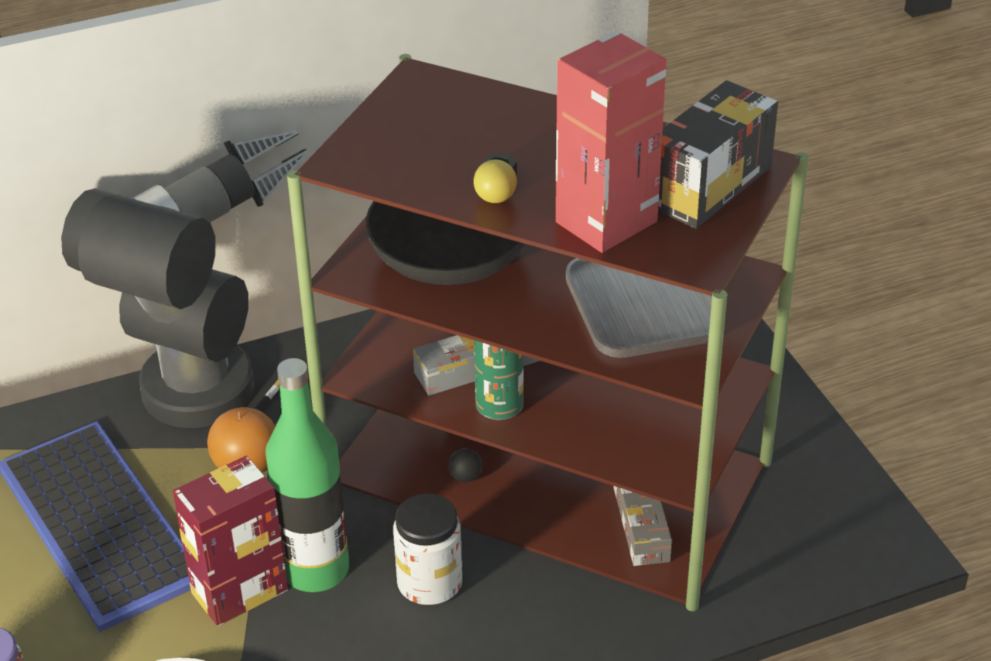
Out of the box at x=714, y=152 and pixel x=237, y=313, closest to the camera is the box at x=714, y=152.
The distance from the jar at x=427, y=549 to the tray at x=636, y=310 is 0.34 metres.
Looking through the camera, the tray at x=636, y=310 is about 1.89 metres away.
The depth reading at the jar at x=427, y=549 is 1.92 metres.
